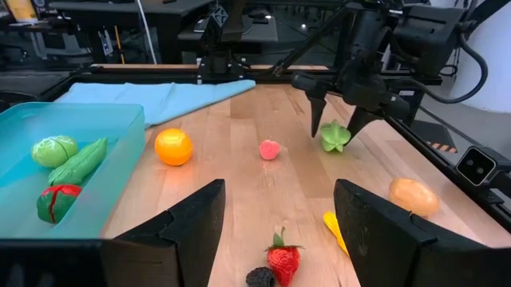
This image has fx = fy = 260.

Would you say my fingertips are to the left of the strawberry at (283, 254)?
yes
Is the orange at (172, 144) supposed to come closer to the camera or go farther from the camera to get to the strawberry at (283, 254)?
closer
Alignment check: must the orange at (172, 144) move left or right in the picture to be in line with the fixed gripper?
right
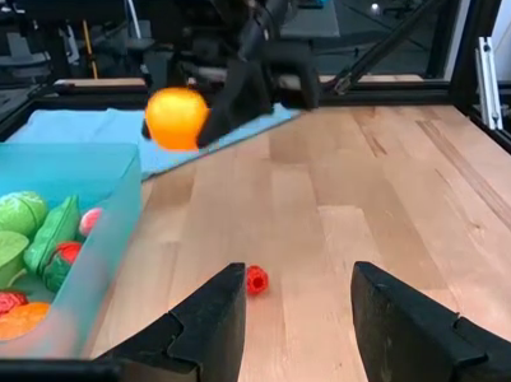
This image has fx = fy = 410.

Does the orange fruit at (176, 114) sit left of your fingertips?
yes
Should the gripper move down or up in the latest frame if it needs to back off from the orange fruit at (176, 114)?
down
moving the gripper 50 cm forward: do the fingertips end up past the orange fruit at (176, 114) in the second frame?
yes
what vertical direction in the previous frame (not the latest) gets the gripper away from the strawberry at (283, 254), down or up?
up
